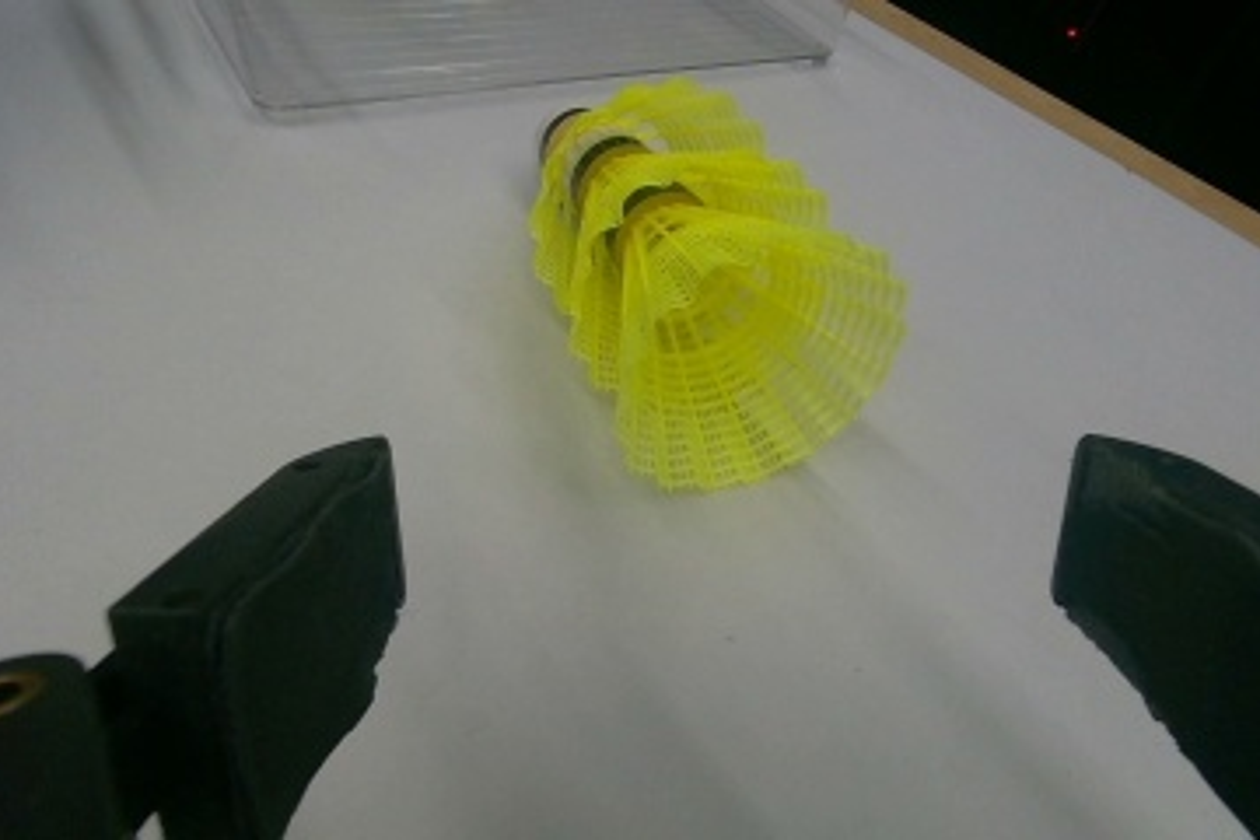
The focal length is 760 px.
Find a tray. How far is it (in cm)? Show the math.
Pixel: (498, 43)
Edges: (225, 59), (827, 59)
Size in the image = 827 − 225 = 602 px
True size ≈ 25.0 cm
Distance = focal length × true size ÷ size in the image = 760 × 25.0 ÷ 602 = 31.6 cm
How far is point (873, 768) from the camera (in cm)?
13.9
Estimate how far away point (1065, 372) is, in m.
0.231
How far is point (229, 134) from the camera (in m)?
0.231
